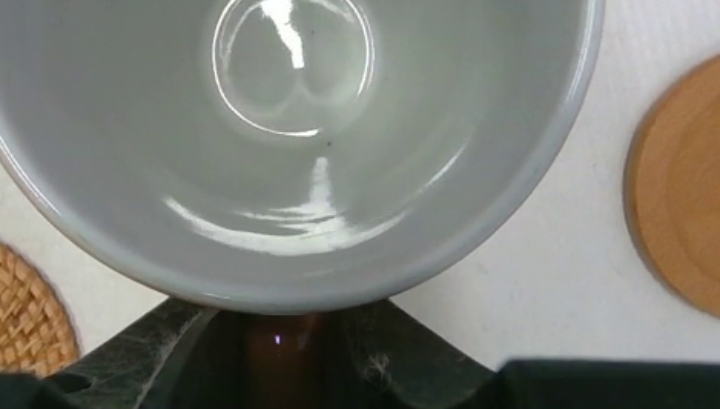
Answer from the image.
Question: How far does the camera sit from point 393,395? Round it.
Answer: 7 centimetres

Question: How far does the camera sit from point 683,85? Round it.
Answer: 22 centimetres

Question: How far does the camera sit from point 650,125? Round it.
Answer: 22 centimetres

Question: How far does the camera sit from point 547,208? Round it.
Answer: 23 centimetres

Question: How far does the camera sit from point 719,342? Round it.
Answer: 23 centimetres

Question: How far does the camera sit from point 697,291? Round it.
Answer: 22 centimetres

